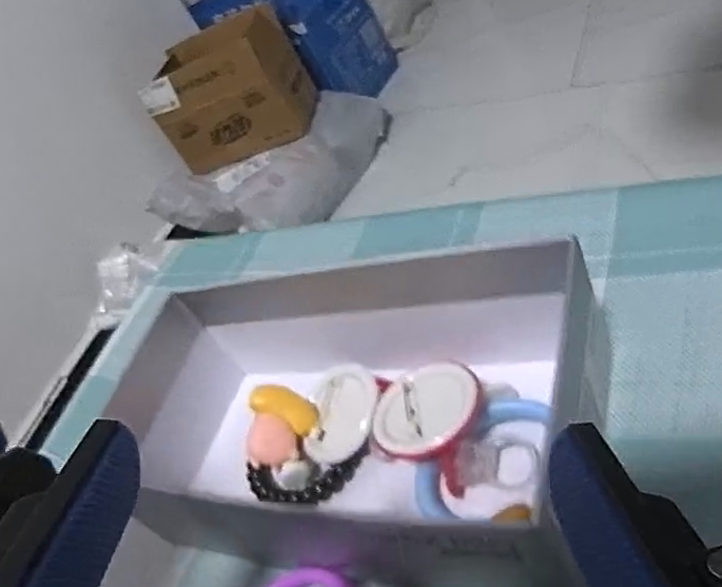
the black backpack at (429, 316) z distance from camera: no black backpack in this image
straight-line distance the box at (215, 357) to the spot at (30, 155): 920 millimeters
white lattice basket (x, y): not in view
